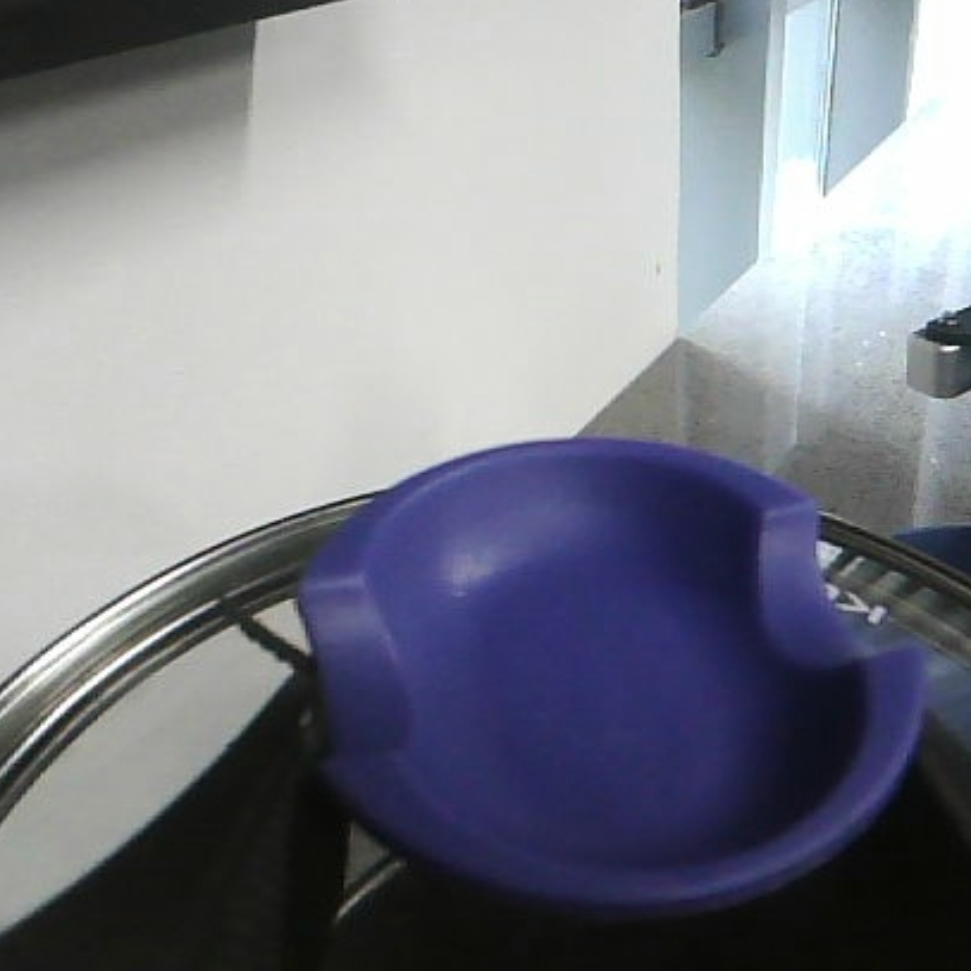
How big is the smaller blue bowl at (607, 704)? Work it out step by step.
True size: about 4.8 cm
Edges: (327, 721), (860, 639)
Apparent size = sqrt((860 - 327)^2 + (721 - 639)^2) = 539 px
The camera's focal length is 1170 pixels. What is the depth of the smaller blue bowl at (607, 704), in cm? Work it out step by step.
Distance from the camera = focal length * true size / apparent size = 1170 * 4.8 / 539 = 10.4 cm
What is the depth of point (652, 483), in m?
0.124
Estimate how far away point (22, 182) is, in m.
0.353
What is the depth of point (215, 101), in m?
0.415
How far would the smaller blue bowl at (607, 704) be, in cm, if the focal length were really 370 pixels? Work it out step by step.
Distance from the camera = focal length * true size / apparent size = 370 * 4.8 / 539 = 3.3 cm
